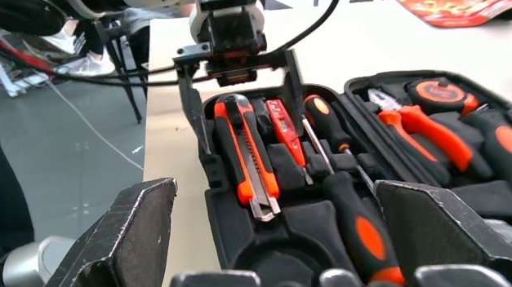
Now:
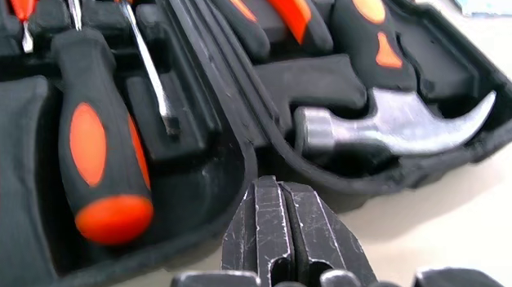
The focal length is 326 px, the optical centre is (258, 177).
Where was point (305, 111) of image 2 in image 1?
[487, 220]
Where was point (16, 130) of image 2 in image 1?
[330, 230]
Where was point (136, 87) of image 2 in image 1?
[368, 203]
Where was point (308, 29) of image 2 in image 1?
[470, 163]
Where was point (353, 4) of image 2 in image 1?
[500, 142]
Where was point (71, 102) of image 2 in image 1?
[351, 215]
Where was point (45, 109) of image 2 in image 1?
[336, 219]
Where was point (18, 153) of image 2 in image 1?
[336, 243]
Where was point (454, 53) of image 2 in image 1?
out of view
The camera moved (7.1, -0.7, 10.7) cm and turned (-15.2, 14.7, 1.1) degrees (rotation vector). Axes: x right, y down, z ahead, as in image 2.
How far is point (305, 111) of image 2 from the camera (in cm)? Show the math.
Same point in image 1: (487, 220)
Lens distortion: small
Without the rotation = (487, 220) rotated by (15.2, -14.7, -1.1) degrees = (379, 129)
Shift in x = 379 − 305 = 74 px
Pixels from centre = 379 − 258 = 121 px
Depth = (focal length × move right − pixels from centre × move ahead) ÷ shift = (326 × 7.1 − 121 × 10.7) ÷ 74 = (2314.6 − 1294.7) ÷ 74 = 1019.9 ÷ 74 = 13.8 cm
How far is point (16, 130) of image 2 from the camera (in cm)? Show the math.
Same point in image 1: (330, 230)
Lens distortion: small
Without the rotation = (330, 230) rotated by (15.2, -14.7, -1.1) degrees = (245, 142)
Shift in x = 245 − 16 = 229 px
Pixels from centre = 245 − 258 = -13 px
Depth = (focal length × move right − pixels from centre × move ahead) ÷ shift = (326 × 7.1 − (-13) × 10.7) ÷ 229 = (2314.6 − (-139.1)) ÷ 229 = 2453.7 ÷ 229 = 10.7 cm
